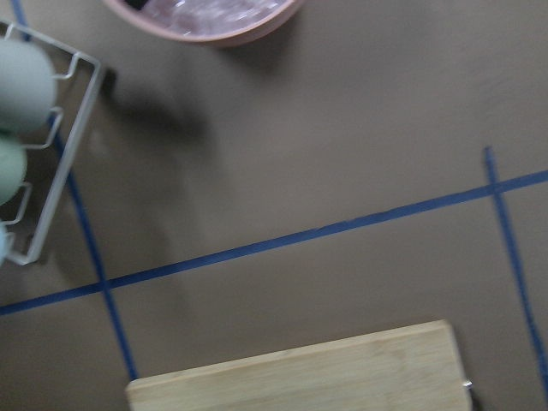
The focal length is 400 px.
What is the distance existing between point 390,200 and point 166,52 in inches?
10.25

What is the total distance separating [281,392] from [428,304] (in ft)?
0.543

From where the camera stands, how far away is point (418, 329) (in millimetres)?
370

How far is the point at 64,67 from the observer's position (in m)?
0.405

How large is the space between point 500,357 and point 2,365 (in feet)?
1.712

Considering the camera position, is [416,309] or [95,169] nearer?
[416,309]

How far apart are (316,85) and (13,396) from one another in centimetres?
47.0

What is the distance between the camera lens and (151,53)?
0.392 m

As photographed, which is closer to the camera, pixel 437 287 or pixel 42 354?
pixel 437 287

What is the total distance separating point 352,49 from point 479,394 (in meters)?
0.348

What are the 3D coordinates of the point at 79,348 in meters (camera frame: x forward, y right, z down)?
(0.427, -0.210, 0.152)

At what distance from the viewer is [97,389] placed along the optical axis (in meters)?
0.428

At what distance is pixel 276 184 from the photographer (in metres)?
0.388

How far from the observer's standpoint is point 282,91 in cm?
38.0

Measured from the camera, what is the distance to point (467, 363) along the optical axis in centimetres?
37.9

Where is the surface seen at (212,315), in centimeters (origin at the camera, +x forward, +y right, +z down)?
(40.6, -6.3, 11.0)

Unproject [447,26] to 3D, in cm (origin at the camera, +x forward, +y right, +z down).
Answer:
(35.7, 15.6, -16.4)

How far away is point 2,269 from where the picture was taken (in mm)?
431

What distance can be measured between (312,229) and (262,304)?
9.1 centimetres

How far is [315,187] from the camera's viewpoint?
15.09 inches
